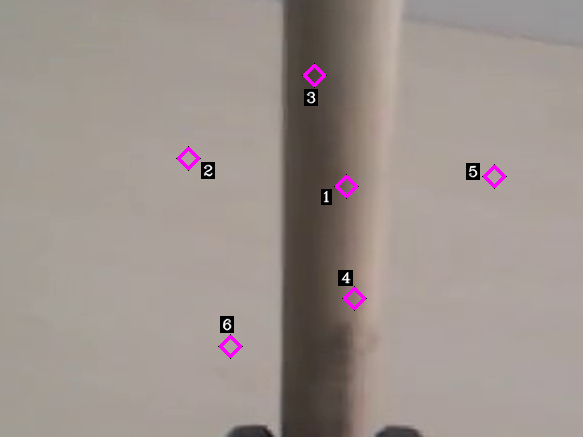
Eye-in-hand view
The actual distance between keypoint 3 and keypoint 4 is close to 21 mm.
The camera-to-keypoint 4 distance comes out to 90 mm.
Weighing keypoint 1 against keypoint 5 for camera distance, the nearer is keypoint 1.
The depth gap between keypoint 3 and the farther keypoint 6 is 240 mm.
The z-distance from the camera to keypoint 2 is 401 mm.
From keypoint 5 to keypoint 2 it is 128 mm.
